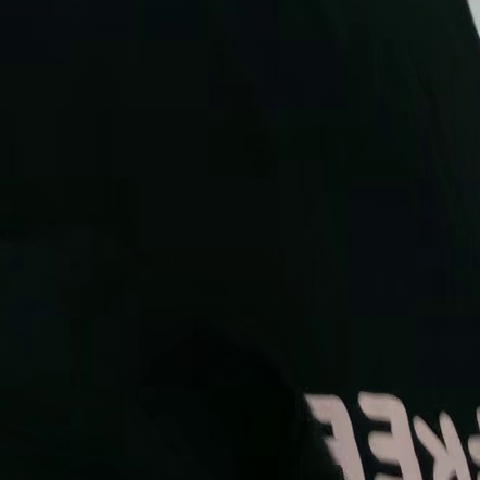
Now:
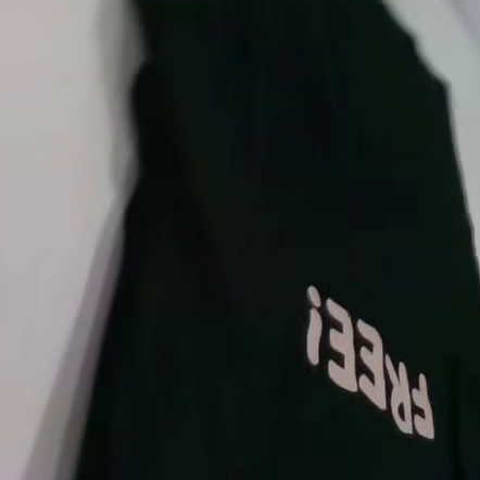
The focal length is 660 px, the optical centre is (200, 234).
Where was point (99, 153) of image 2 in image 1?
out of view
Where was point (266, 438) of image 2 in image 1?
out of view
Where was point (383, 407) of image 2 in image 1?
out of view
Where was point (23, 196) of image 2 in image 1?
out of view
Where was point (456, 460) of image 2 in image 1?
out of view
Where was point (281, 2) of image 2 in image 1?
[162, 17]
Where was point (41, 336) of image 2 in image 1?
out of view
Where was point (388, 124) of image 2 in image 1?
[370, 93]
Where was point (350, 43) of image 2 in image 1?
[288, 15]
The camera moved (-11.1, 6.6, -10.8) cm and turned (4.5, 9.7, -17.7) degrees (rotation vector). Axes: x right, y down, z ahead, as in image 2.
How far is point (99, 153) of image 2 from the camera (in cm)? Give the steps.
Match in image 1: out of view, so can't triangulate
Depth by eye ≈ 28.2 cm
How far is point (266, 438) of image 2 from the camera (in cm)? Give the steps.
Match in image 1: out of view, so can't triangulate
Depth by eye ≈ 30.8 cm
